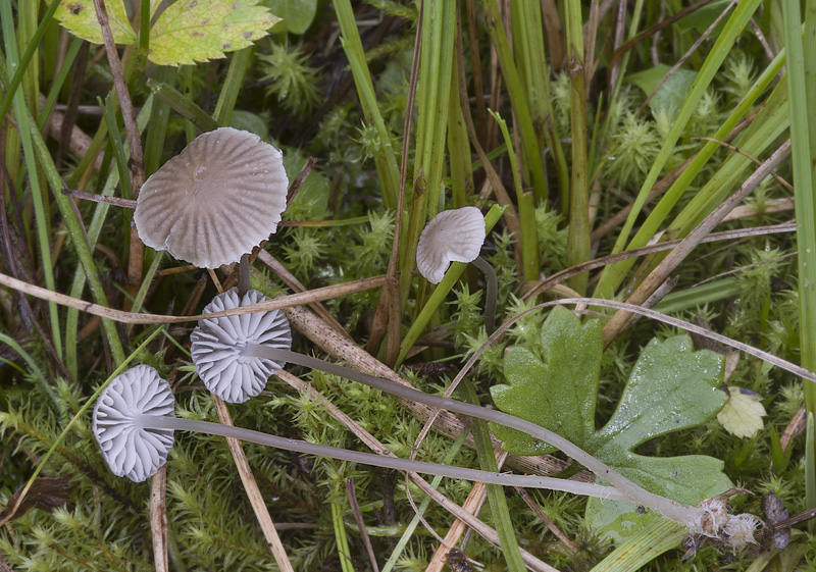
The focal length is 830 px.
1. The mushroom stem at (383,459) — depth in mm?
Around 107 mm.
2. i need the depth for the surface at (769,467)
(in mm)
I'd estimate 114 mm.
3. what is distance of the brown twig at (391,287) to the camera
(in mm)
It's roughly 112 mm from the lens.
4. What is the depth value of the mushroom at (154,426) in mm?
107 mm or so.
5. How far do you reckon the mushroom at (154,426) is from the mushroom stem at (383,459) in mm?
Roughly 30 mm in a straight line.
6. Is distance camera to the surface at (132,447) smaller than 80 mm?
no
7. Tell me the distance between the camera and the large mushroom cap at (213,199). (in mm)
Roughly 103 mm.
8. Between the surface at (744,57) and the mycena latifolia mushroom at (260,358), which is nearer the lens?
The mycena latifolia mushroom at (260,358) sits closer.
